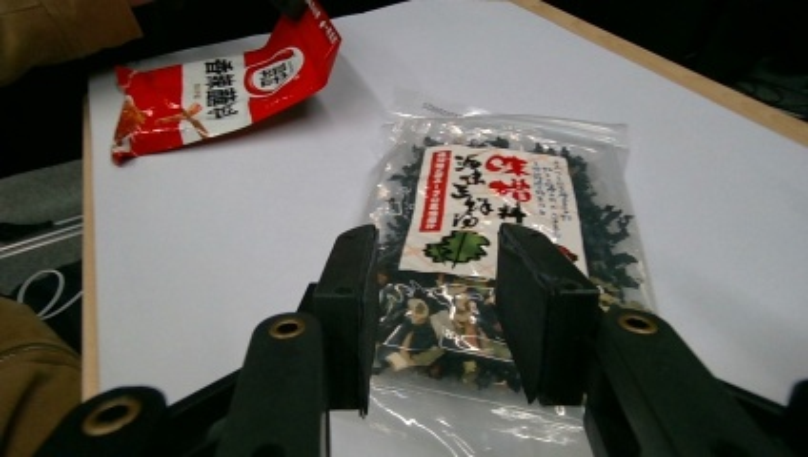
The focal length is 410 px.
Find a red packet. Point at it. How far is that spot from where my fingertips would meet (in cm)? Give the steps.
Where the fingertips would meet: at (436, 260), depth ≈ 11.2 cm
Red packet: at (195, 99), depth ≈ 37.0 cm
Ahead = object depth - fingertip depth = 37.0 - 11.2 = 25.8 cm
Right of the fingertips ≈ -19.6 cm
Down from the fingertips ≈ -12.6 cm
Distance = √(ahead² + right² + down²) = √(25.8² + (-19.6)² + (-12.6)²) = 34.8 cm
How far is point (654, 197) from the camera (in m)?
0.289
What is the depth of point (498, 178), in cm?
27.3
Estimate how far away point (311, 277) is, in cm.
25.2
